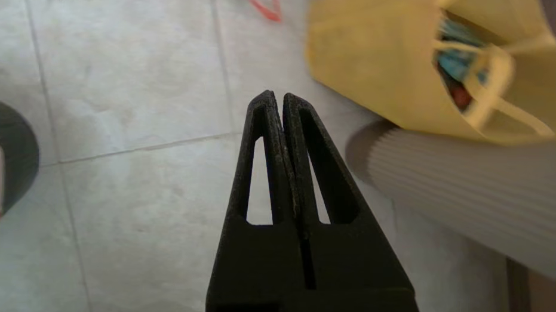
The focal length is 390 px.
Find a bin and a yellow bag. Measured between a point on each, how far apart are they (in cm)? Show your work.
Bin: pixel (15, 143), depth: about 54.5 cm
Yellow bag: pixel (392, 59), depth: about 54.4 cm
Difference across the image: about 54.9 cm
Depth difference = 54.5 - 54.4 = 0.1 cm
Total distance = sqrt(difference across the image^2 + depth difference^2) = sqrt(54.9^2 + 0.1^2) = 54.9 cm
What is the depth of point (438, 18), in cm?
40.4
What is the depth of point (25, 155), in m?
0.571
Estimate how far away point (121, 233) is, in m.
0.675
